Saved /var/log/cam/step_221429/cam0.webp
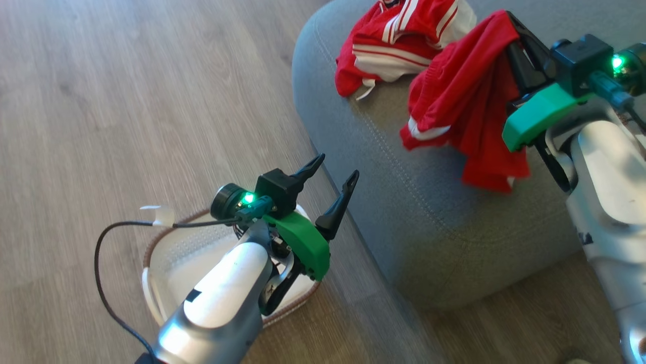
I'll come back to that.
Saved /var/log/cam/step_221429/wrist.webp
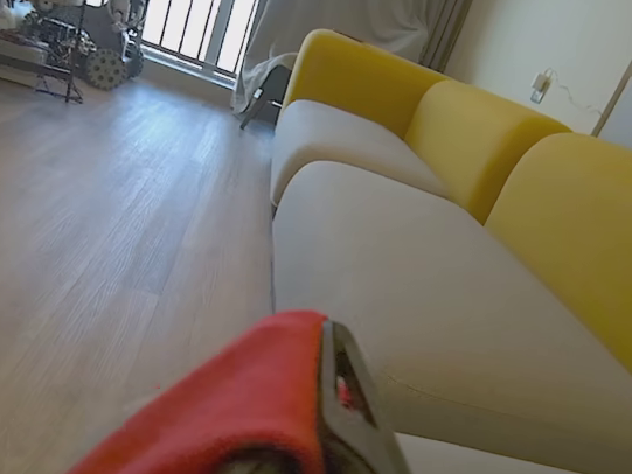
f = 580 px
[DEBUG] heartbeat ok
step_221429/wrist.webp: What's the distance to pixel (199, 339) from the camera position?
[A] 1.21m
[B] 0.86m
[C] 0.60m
A

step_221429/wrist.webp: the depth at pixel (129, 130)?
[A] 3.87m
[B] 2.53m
B

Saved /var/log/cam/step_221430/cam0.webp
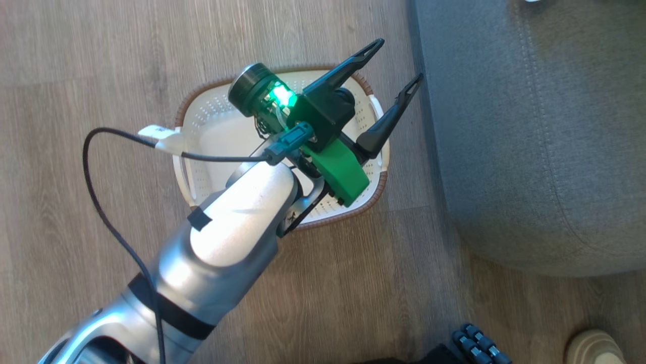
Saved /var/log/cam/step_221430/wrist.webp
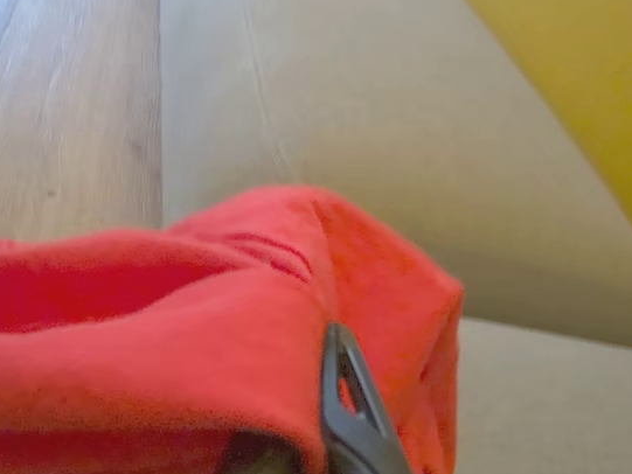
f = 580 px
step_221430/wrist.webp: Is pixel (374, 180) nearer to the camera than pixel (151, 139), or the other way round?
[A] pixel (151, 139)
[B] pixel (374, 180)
B

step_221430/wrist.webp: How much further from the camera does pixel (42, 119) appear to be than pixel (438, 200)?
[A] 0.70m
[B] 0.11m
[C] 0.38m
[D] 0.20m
C

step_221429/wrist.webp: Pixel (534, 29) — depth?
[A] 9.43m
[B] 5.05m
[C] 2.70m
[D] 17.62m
C

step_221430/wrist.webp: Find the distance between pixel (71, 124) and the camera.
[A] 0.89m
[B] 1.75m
A

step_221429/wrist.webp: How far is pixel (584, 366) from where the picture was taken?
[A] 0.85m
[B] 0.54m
A

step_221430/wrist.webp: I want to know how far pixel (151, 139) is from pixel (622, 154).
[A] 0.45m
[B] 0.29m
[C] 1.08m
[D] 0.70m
D

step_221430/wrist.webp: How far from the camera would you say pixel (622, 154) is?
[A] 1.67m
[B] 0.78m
B

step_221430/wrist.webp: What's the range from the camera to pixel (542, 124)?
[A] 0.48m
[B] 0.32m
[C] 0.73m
C

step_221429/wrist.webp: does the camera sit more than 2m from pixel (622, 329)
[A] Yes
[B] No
B

